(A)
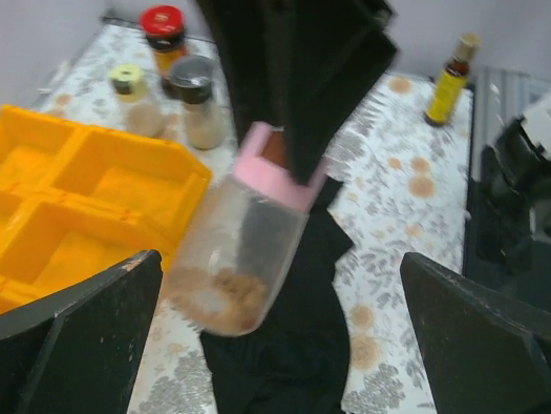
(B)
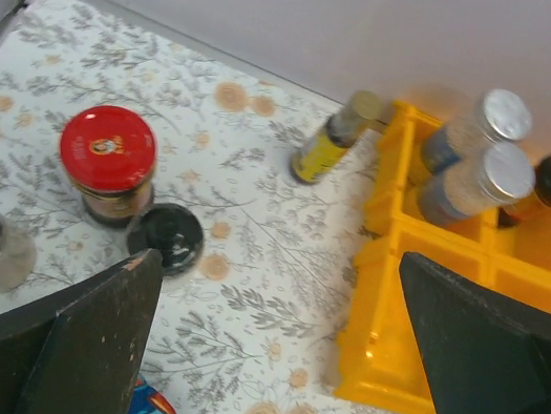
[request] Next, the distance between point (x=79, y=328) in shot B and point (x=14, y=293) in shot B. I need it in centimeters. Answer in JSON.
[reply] {"result_cm": 34.3}
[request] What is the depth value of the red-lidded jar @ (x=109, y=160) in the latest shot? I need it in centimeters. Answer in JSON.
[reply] {"result_cm": 29.3}
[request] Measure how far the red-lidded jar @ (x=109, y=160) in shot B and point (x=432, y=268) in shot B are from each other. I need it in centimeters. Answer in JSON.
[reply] {"result_cm": 24.3}
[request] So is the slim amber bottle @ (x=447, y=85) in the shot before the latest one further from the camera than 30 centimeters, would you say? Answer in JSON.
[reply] {"result": true}
